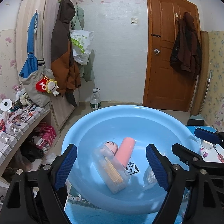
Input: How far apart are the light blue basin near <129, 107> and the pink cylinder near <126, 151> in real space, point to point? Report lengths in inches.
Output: 4.5 inches
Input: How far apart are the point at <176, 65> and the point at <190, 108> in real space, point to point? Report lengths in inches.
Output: 33.9 inches
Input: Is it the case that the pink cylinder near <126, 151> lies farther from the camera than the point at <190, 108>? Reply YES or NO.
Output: NO
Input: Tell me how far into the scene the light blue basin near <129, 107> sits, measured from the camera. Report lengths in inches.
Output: 11.1 inches
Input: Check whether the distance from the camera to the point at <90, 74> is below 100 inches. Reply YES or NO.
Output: YES
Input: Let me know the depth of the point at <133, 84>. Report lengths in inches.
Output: 57.6 inches
